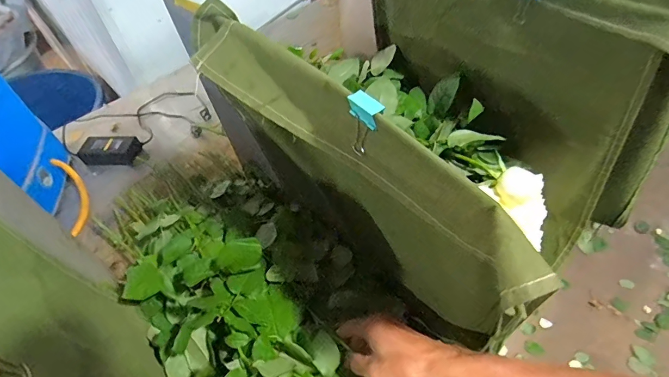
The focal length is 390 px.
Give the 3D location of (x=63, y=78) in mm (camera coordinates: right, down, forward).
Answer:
(-961, -390, 1384)

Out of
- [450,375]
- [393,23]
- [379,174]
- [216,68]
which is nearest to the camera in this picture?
[379,174]

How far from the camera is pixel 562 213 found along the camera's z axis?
0.632 metres

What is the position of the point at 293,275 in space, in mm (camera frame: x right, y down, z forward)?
(-59, 126, 569)

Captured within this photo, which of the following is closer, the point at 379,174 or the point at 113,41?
the point at 379,174

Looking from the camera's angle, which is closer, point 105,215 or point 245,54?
point 245,54

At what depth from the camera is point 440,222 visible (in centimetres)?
31.8

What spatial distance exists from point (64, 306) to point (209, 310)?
16.3cm

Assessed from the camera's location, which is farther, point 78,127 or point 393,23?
point 78,127

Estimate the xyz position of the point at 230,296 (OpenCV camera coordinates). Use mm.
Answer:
(-140, 145, 525)

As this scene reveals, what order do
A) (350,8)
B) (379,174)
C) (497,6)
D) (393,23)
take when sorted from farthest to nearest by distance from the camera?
(350,8), (393,23), (497,6), (379,174)

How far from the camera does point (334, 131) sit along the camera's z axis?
0.379 meters

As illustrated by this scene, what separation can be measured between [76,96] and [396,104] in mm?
1313

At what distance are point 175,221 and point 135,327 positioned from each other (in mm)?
182

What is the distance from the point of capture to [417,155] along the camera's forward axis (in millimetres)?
298

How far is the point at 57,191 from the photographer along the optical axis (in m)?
0.790

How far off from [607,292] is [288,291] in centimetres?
125.9

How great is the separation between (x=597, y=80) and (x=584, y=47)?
4.5cm

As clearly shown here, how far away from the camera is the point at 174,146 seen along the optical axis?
34.66 inches

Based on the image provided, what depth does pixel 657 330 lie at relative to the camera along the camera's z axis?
123.5cm

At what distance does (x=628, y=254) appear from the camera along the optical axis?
1383 mm

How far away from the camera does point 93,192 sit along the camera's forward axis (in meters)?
0.807

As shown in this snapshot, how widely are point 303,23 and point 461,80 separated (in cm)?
75.2
